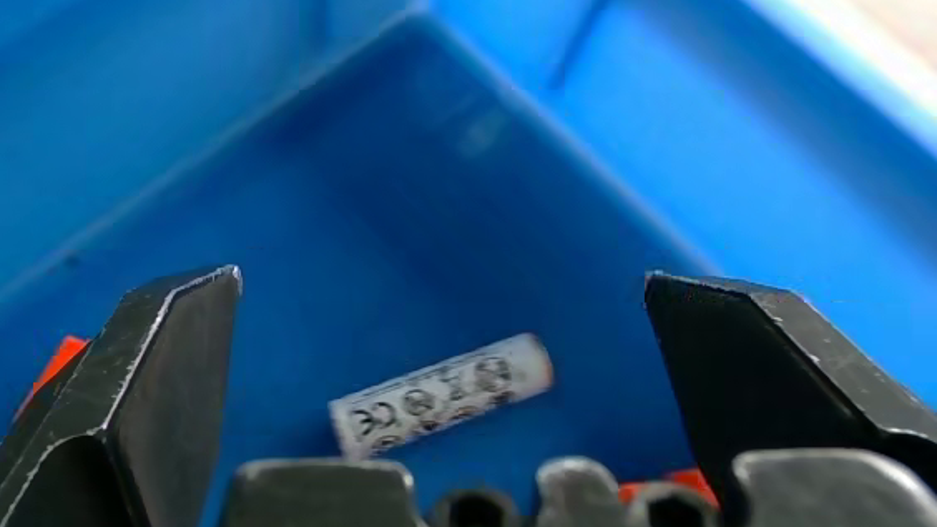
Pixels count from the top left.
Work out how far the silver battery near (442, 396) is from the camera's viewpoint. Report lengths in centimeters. roughly 16.8 centimeters
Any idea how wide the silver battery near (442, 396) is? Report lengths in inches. roughly 0.6 inches
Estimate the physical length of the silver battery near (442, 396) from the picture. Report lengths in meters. roughly 0.060 meters
